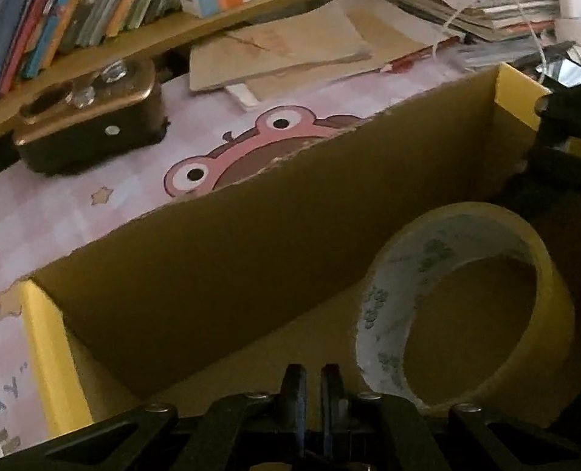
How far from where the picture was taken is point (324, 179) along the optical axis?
18.8 cm

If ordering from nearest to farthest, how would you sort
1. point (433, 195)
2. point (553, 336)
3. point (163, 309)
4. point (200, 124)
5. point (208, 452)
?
1. point (208, 452)
2. point (553, 336)
3. point (163, 309)
4. point (433, 195)
5. point (200, 124)

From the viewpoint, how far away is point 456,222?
17.6 centimetres

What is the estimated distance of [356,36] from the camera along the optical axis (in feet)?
1.493

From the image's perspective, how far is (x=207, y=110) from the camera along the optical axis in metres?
0.406

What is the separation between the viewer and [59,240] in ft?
1.048

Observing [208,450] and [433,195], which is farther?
[433,195]

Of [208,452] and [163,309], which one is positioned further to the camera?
[163,309]

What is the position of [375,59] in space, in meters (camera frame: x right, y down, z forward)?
(0.082, -0.177, 0.425)

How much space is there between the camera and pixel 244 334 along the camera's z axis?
0.234 m

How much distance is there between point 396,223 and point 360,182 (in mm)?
48

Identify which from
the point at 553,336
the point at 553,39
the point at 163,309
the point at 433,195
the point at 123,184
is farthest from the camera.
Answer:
the point at 553,39

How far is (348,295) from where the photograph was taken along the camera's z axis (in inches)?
10.18

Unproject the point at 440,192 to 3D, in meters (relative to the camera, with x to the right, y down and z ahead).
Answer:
(0.081, -0.024, 0.237)

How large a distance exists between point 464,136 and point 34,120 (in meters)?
0.333

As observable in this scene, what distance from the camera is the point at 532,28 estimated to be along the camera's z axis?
429 mm

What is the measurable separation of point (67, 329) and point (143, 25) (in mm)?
444

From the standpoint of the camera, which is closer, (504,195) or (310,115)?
(504,195)

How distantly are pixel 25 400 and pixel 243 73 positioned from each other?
0.344 meters

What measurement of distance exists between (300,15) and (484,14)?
21.3cm

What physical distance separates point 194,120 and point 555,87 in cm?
34.3

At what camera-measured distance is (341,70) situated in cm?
42.0

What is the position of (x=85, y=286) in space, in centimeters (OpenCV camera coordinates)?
(-7.7, 1.8, 15.7)
